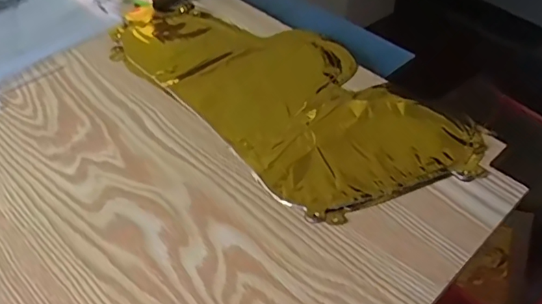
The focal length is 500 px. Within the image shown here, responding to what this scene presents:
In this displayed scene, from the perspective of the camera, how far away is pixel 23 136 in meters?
0.49

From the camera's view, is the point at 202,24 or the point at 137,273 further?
the point at 202,24

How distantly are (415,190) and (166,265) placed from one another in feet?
0.75

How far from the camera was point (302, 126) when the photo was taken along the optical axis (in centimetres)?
50.7

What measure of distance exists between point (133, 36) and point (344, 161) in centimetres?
32.2

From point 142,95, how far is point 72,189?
0.14 metres

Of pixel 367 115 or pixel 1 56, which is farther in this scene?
pixel 1 56

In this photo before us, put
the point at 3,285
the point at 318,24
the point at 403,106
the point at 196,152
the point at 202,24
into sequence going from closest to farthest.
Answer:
the point at 3,285
the point at 196,152
the point at 403,106
the point at 202,24
the point at 318,24

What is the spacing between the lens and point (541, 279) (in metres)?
0.88

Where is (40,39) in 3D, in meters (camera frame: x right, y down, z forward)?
(-0.279, -0.136, 0.612)

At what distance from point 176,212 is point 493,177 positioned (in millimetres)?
300

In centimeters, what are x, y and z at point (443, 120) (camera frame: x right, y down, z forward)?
(18.2, -3.3, 52.5)

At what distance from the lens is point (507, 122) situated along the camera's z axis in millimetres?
1012

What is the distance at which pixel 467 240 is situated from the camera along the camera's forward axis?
419 millimetres

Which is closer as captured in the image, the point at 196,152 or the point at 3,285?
the point at 3,285

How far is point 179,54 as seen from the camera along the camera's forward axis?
60.3cm

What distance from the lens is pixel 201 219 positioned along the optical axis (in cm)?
42.8

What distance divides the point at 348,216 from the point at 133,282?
0.609ft

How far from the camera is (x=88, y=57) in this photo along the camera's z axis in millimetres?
593

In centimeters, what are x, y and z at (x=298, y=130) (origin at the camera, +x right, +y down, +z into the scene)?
(2.8, -2.2, 50.4)

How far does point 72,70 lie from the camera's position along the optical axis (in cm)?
57.5

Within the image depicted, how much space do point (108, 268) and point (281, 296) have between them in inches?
5.34

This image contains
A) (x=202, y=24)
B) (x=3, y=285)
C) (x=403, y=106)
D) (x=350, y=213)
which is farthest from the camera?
(x=202, y=24)
